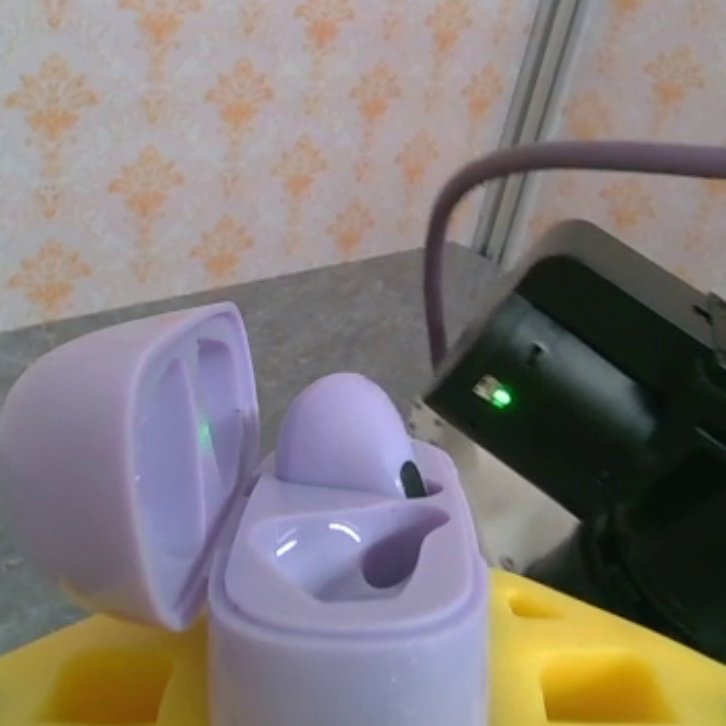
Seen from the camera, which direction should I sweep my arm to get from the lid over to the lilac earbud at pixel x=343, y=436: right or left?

right

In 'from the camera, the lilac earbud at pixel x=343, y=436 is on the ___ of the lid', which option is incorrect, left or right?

left

